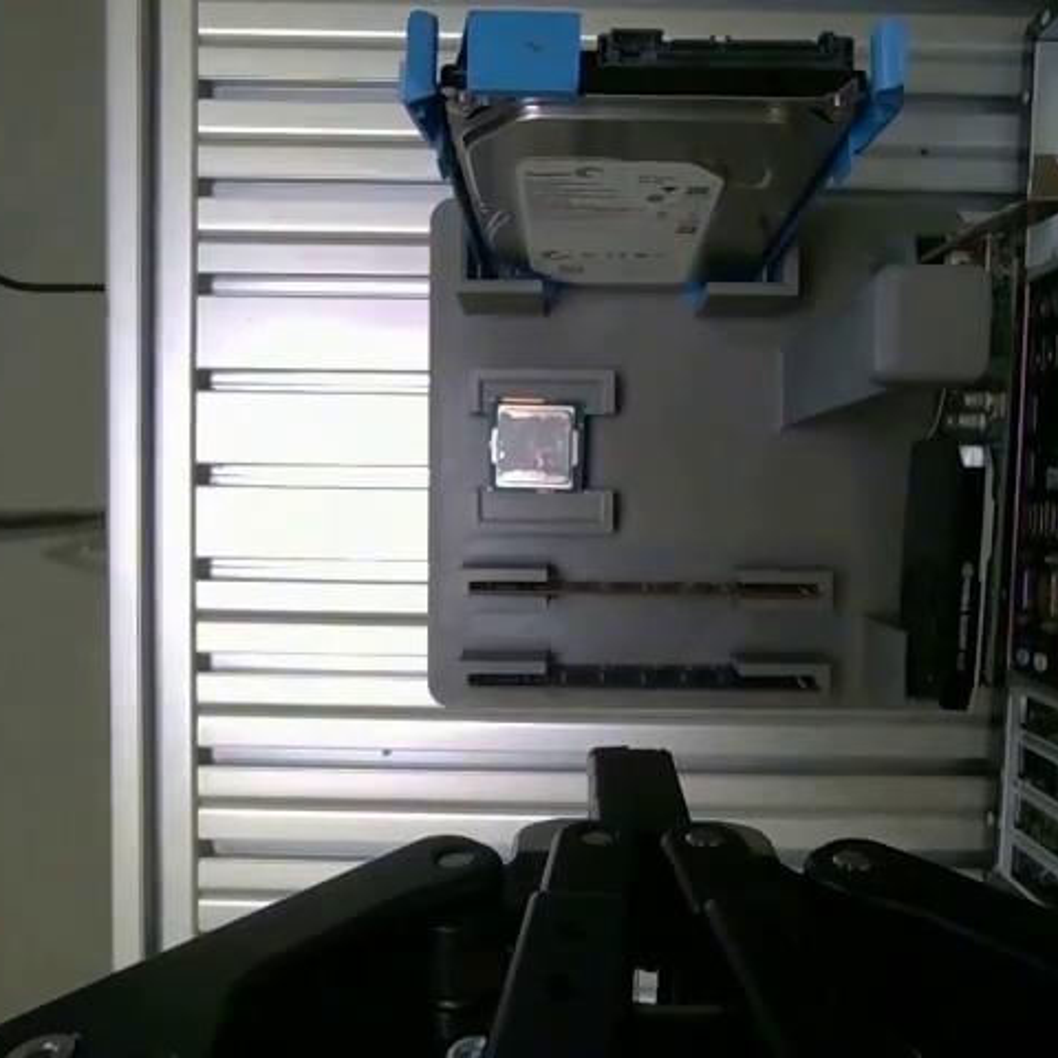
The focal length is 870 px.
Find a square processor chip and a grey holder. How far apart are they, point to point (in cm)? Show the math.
Square processor chip: at (534, 446), depth ≈ 34.1 cm
Grey holder: at (832, 508), depth ≈ 35.3 cm
Gap across the image ≈ 12.2 cm
Depth gap = 35.3 − 34.1 = 1.2 cm
Straight-line distance = √(gap across the image² + depth gap²) = √(12.2² + 1.2²) = 12.3 cm
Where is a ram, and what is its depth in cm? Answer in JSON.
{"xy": [646, 668], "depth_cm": 35.5}
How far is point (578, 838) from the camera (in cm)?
11.7
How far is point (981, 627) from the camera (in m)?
0.28
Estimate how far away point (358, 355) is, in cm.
35.9
